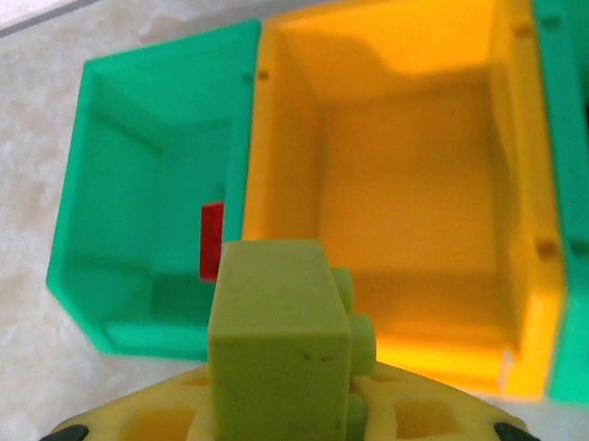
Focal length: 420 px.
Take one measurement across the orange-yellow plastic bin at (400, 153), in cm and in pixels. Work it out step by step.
Physical size ≈ 12.1 cm
Edge pixels: (245, 215), (552, 177)
Size in the image = √((552 - 245)² + (215 - 177)²) = 309 px
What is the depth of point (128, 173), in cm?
28.1
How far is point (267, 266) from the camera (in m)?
0.07
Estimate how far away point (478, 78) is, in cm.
23.4
